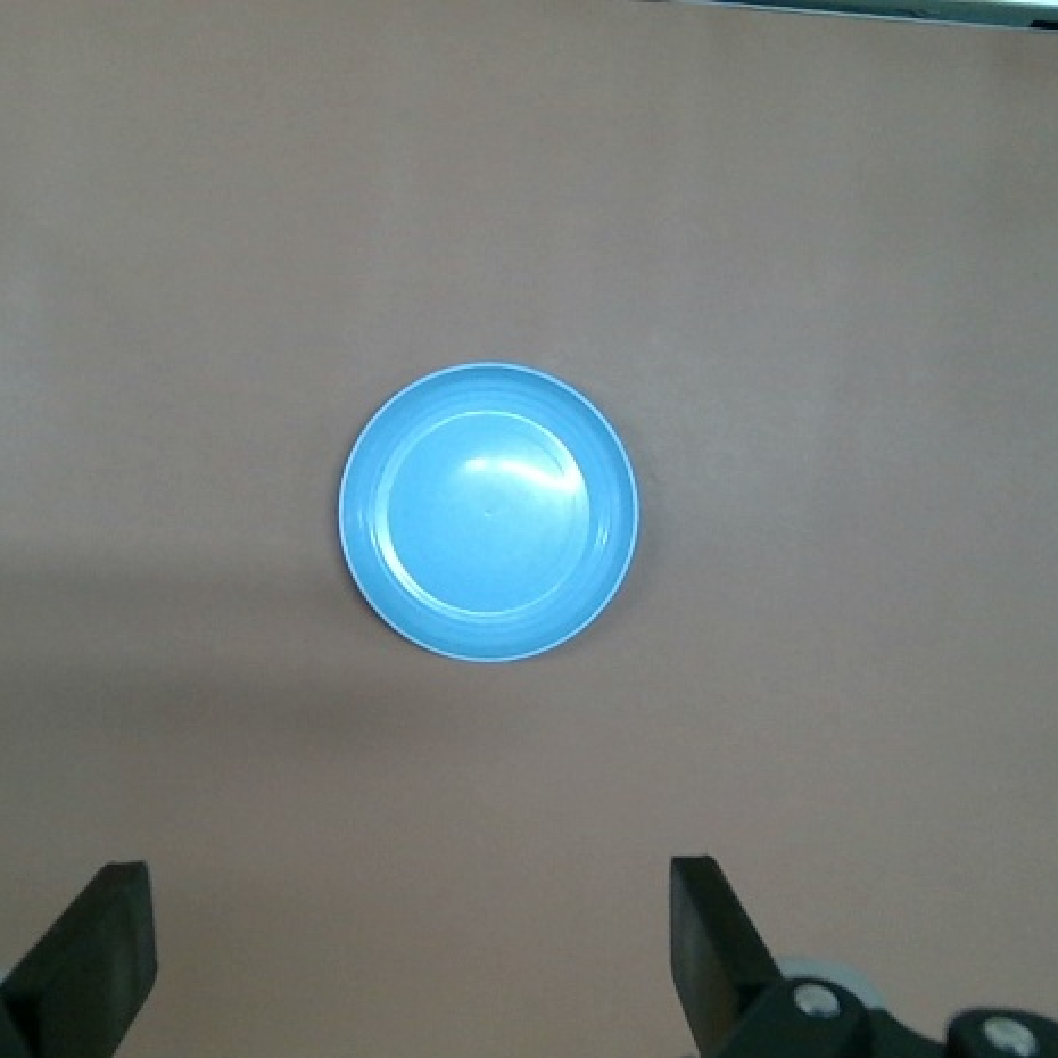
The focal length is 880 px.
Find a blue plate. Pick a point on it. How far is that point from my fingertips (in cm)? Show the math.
Where the fingertips would meet: at (413, 870), depth: about 16.4 cm
Blue plate: at (490, 494), depth: about 59.8 cm
Forward = object depth - fingertip depth = 59.8 - 16.4 = 43.4 cm
Right of the fingertips: about 2.4 cm
Down from the fingertips: about -9.7 cm
Distance = sqrt(forward^2 + right^2 + down^2) = sqrt(43.4^2 + 2.4^2 + (-9.7)^2) = 44.5 cm
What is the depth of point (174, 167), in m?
0.59
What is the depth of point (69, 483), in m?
0.60
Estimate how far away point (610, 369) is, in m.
0.60
